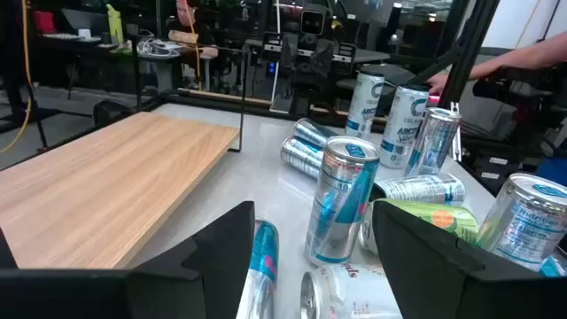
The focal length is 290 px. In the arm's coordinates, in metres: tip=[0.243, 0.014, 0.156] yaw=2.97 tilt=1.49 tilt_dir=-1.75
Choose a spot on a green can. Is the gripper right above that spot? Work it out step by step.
Green can: pixel (454, 218)
Going straight down, the gripper lands: below the picture
Error right in the picture ≈ 0.197 m
Error up in the picture ≈ 0.177 m
Picture right, in the arm's axes = (cos(yaw), sin(yaw)) = (cos(2.97), sin(2.97)) = (-0.985, 0.171)
Picture up, in the arm's axes = (-sin(yaw), cos(yaw)) = (-0.171, -0.985)
Move = error right · picture right + error up · picture up = 0.197 · (-0.985, 0.171) + 0.177 · (-0.171, -0.985) = (-0.224, -0.141) m
Goal = tip + move = (0.243, 0.014) + (-0.224, -0.141) = (0.019, -0.127) m
Length of the move = √((-0.224)² + (-0.141)²) = 0.265 m
Lined up (within 0.02 m)? 0.265 ≥ 0.02, so no
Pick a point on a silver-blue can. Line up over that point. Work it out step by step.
Silver-blue can: pixel (259, 291)
Going straight down, the gripper lands: below the picture
Error right in the picture ≈ -0.014 m
Error up in the picture ≈ 0.070 m
Picture right, in the arm's axes = (cos(yaw), sin(yaw)) = (cos(2.97), sin(2.97)) = (-0.985, 0.171)
Picture up, in the arm's axes = (-sin(yaw), cos(yaw)) = (-0.171, -0.985)
Move = error right · picture right + error up · picture up = -0.014 · (-0.985, 0.171) + 0.070 · (-0.171, -0.985) = (0.002, -0.071) m
Goal = tip + move = (0.243, 0.014) + (0.002, -0.071) = (0.245, -0.057) m
Length of the move = √(0.002² + (-0.071)²) = 0.071 m
Lined up before the move (within 0.02 m)? 0.071 ≥ 0.02, so no
